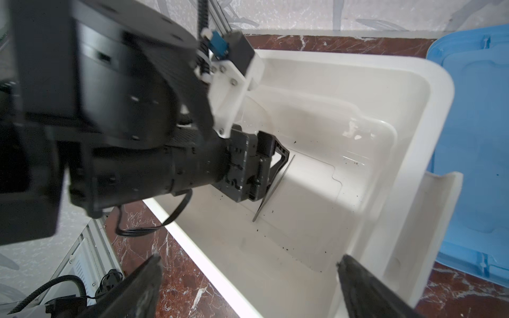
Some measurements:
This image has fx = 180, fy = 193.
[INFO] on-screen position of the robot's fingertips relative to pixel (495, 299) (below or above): above
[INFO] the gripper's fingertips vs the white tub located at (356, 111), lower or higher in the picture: lower
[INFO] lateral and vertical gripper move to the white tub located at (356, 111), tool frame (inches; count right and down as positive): 5.3, -1.5
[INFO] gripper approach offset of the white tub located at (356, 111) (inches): 6.2
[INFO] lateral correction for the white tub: right
